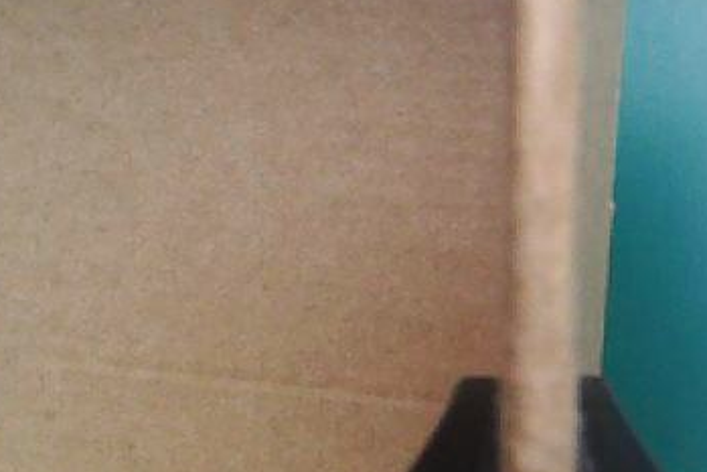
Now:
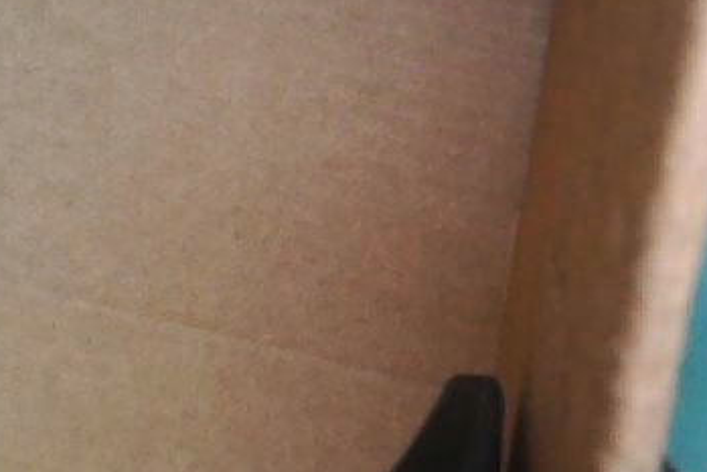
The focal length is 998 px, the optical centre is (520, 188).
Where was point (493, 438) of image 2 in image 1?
on the gripper
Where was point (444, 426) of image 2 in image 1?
on the gripper
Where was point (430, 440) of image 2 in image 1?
on the gripper
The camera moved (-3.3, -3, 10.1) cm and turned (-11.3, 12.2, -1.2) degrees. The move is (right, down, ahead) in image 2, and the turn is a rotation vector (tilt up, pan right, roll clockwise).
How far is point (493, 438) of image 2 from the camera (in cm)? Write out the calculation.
Match in image 1: it moves with the camera, so can't triangulate
Estimated depth ≈ 10.2 cm
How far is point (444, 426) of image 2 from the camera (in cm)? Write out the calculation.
Match in image 1: it moves with the camera, so can't triangulate
Estimated depth ≈ 10.4 cm
